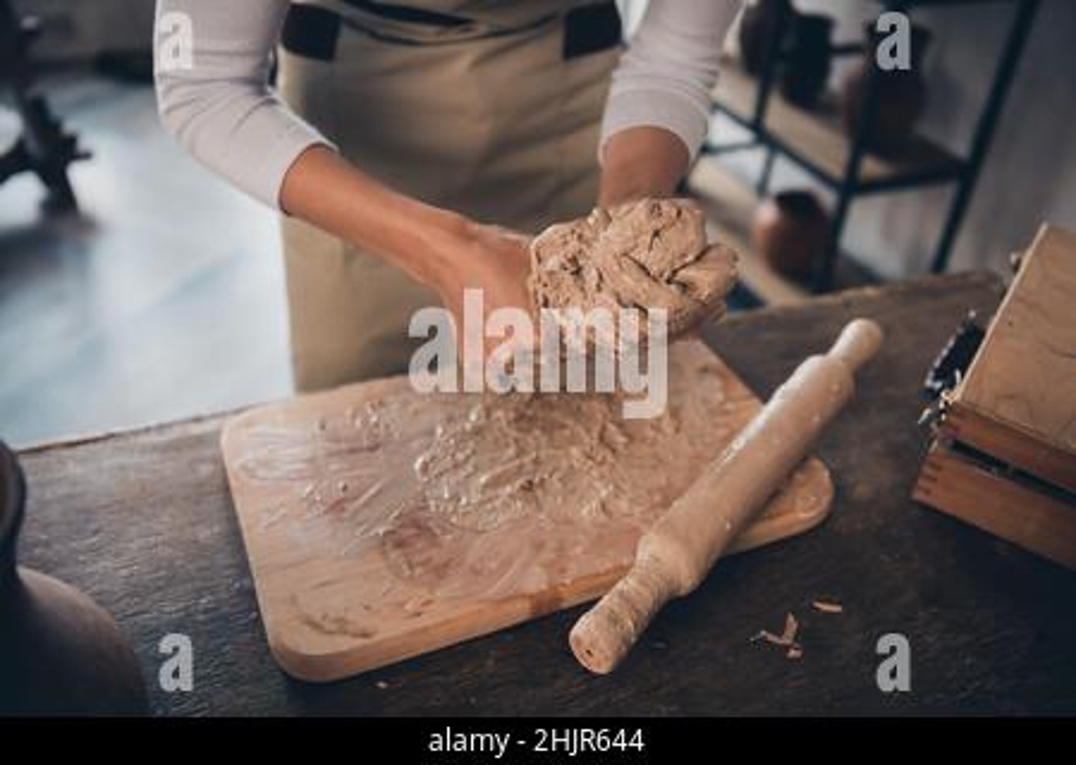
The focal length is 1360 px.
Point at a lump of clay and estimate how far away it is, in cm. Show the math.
Location: (634, 264)
Edge pixels: (532, 259), (735, 268)
Apparent size = √((735 − 532)² + (268 − 259)²) = 203 px
Actual size ≈ 15.6 cm
Depth = focal length × actual size ÷ apparent size = 1360 × 15.6 ÷ 203 = 104.5 cm
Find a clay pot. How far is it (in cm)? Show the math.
Location: (890, 96)
Edge pixels: (876, 151), (912, 27)
Apparent size = √((912 − 876)² + (151 − 27)²) = 129 px
Actual size ≈ 19.4 cm
Depth = focal length × actual size ÷ apparent size = 1360 × 19.4 ÷ 129 = 204.5 cm
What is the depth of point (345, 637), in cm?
97.9
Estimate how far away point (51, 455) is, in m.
1.137
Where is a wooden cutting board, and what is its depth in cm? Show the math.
Location: (467, 505)
Edge pixels: (247, 548), (816, 462)
Apparent size = √((816 − 247)² + (548 − 462)²) = 575 px
Actual size ≈ 46.1 cm
Depth = focal length × actual size ÷ apparent size = 1360 × 46.1 ÷ 575 = 109.0 cm
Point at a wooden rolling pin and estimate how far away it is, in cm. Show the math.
Location: (723, 498)
Edge pixels: (582, 663), (873, 323)
Apparent size = √((873 − 582)² + (663 − 323)²) = 448 px
Actual size ≈ 34.3 cm
Depth = focal length × actual size ÷ apparent size = 1360 × 34.3 ÷ 448 = 104.1 cm
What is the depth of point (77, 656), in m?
0.844
